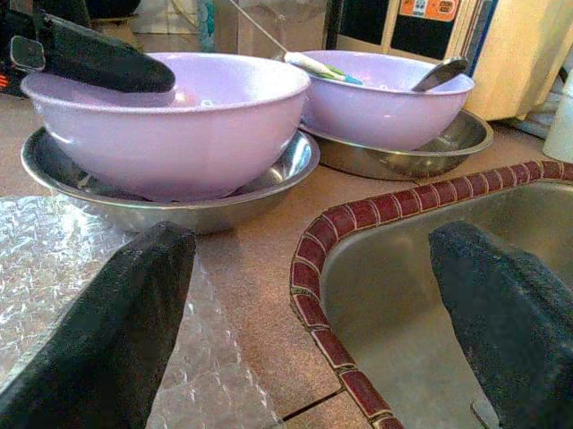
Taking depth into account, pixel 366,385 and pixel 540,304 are 3.2 inches apart.
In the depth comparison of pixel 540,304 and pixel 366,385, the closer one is pixel 540,304.
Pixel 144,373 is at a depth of 2.6 inches.
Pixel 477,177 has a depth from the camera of 11.2 inches.
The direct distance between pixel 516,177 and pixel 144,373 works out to 13.0 inches.
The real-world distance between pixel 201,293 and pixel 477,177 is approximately 9.3 inches.
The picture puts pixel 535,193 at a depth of 12.3 inches.
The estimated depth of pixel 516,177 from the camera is 11.9 inches.
